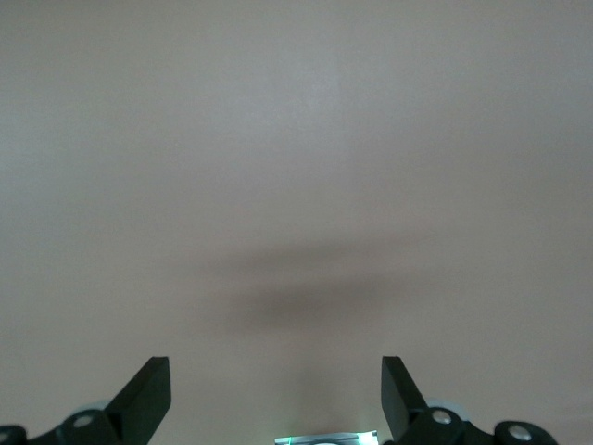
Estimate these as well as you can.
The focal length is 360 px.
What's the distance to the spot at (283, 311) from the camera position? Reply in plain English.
From where the picture was taken, the spot at (283, 311) is about 627 mm away.
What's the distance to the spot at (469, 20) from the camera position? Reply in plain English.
From where the picture was taken, the spot at (469, 20) is about 537 mm away.
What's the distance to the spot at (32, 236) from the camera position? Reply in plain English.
From where the picture was taken, the spot at (32, 236) is about 616 mm away.
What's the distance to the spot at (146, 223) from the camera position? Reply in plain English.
From where the picture was taken, the spot at (146, 223) is about 606 mm away.
